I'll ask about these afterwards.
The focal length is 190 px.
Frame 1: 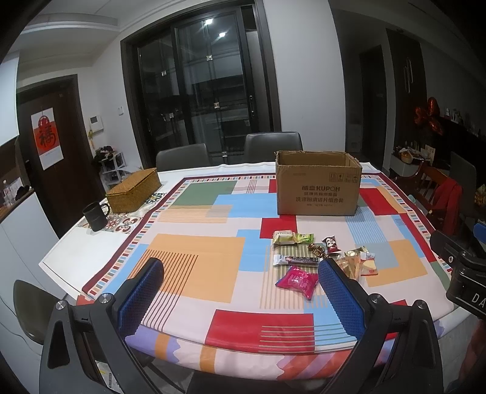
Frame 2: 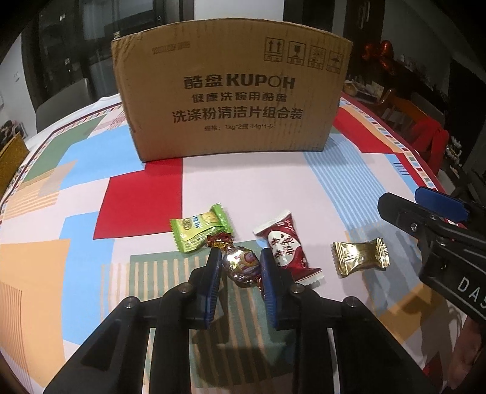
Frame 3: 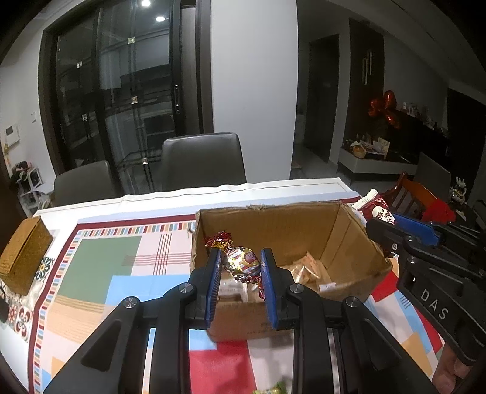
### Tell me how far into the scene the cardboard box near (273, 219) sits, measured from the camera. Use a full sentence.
The camera sees the cardboard box near (273, 219) at a depth of 277 millimetres.

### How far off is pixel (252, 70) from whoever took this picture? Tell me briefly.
The camera depth at pixel (252, 70) is 979 millimetres.

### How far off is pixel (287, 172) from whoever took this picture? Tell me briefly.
The image puts pixel (287, 172) at a depth of 1467 millimetres.

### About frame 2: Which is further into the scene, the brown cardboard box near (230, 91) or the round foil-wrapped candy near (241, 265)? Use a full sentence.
Comparing the brown cardboard box near (230, 91) with the round foil-wrapped candy near (241, 265), the object at greater depth is the brown cardboard box.

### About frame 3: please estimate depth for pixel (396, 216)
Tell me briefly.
The camera is separated from pixel (396, 216) by 118 millimetres.

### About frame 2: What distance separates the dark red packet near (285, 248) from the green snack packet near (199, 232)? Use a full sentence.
A straight line from the dark red packet near (285, 248) to the green snack packet near (199, 232) would be 64 millimetres long.

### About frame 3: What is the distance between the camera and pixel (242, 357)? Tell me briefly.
The camera depth at pixel (242, 357) is 209 millimetres.

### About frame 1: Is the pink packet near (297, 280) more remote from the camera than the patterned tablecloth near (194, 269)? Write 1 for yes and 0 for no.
0

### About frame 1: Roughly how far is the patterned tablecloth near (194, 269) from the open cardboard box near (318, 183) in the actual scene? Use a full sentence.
As the crow flies, the patterned tablecloth near (194, 269) to the open cardboard box near (318, 183) is 364 millimetres.

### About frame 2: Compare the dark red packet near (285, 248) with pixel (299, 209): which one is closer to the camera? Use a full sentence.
In the depth comparison of the dark red packet near (285, 248) and pixel (299, 209), the closer one is the dark red packet near (285, 248).

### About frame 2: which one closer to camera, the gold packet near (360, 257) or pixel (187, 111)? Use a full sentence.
Of the two, the gold packet near (360, 257) and pixel (187, 111), the one nearest the camera is the gold packet near (360, 257).

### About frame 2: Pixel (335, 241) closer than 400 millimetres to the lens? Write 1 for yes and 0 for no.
1

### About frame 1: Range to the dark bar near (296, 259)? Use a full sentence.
The distance from the camera to the dark bar near (296, 259) is 361 millimetres.

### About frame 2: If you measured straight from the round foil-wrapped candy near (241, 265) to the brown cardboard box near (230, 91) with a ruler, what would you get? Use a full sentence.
The real-world distance between the round foil-wrapped candy near (241, 265) and the brown cardboard box near (230, 91) is approximately 147 millimetres.

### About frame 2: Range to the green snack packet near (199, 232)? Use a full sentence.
Measured from the camera, the green snack packet near (199, 232) is 136 millimetres away.

